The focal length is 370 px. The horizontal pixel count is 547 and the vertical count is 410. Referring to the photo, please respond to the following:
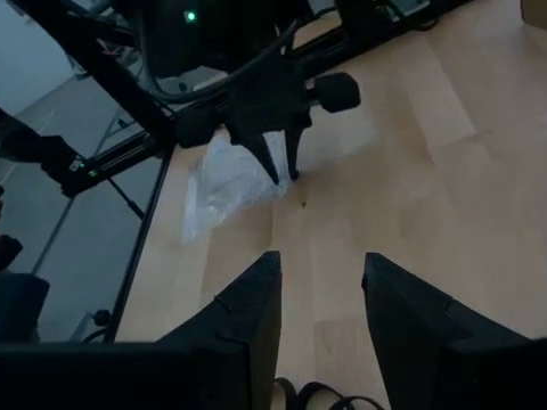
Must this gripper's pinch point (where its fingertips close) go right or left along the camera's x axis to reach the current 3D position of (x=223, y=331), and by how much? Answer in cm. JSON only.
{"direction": "left", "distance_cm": 2.1}

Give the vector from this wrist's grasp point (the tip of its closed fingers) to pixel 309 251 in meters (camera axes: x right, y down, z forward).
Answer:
(0.021, 0.025, 0.240)

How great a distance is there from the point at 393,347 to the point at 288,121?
26.7cm

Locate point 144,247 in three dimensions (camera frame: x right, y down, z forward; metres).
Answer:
(-0.173, 0.057, 0.498)

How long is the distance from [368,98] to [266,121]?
0.592ft

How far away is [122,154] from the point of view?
0.711m

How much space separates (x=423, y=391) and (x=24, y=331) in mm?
1269

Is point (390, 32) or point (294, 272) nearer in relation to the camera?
point (294, 272)

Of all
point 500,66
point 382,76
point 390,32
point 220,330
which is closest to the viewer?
point 220,330

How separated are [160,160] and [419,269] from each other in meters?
0.496

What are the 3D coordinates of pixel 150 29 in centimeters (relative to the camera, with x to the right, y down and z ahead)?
(-9.2, -13.2, 27.8)

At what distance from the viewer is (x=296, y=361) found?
28.7cm

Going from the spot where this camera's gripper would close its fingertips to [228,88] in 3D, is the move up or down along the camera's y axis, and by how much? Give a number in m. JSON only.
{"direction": "up", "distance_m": 0.120}

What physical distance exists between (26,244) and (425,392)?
303.0 centimetres

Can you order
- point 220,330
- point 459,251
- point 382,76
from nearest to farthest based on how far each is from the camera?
point 220,330 → point 459,251 → point 382,76

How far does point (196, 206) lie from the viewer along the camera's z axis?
0.492 m

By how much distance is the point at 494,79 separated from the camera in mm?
359

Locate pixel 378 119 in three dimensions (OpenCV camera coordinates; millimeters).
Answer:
(118, -96, 412)

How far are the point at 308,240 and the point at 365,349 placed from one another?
0.394ft

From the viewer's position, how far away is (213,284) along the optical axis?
388 millimetres

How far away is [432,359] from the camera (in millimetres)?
61

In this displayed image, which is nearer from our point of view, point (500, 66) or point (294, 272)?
point (294, 272)

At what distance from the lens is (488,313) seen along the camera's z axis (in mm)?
238

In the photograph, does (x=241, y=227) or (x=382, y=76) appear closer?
(x=241, y=227)

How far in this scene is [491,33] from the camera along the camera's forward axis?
0.401 meters

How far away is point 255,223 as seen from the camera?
411mm

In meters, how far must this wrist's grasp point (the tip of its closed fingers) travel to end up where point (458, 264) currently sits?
0.203
